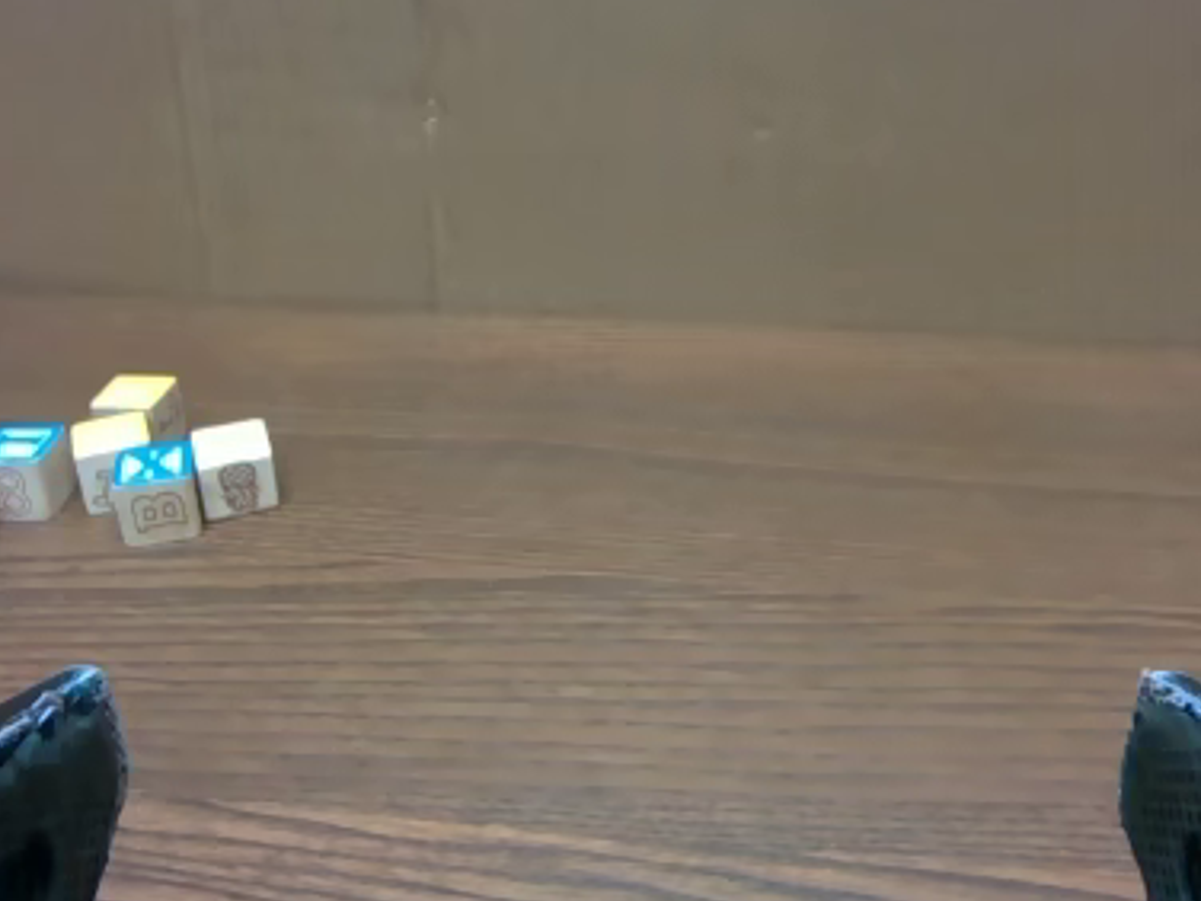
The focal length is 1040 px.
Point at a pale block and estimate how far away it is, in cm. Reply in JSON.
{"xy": [154, 493], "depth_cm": 41.5}
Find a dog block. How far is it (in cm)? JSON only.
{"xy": [231, 445], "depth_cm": 44.1}
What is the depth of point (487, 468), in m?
0.483
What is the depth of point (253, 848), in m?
0.297
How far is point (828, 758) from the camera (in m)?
0.329
